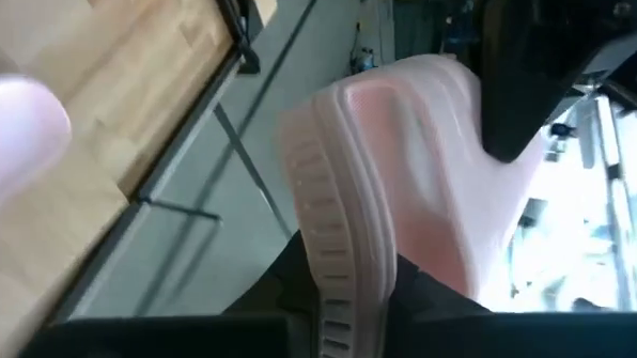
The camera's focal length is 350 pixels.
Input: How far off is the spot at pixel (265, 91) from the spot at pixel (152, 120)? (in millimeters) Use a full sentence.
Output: In the real scene, the spot at pixel (152, 120) and the spot at pixel (265, 91) are separated by 1952 mm, point to point.
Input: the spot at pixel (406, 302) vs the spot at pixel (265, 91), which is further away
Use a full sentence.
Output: Comparing how far the spot at pixel (406, 302) and the spot at pixel (265, 91) are from the camera, the farther is the spot at pixel (265, 91).
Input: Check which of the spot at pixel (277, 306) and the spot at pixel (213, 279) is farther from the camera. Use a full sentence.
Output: Of the spot at pixel (277, 306) and the spot at pixel (213, 279), the camera is farther from the spot at pixel (213, 279).
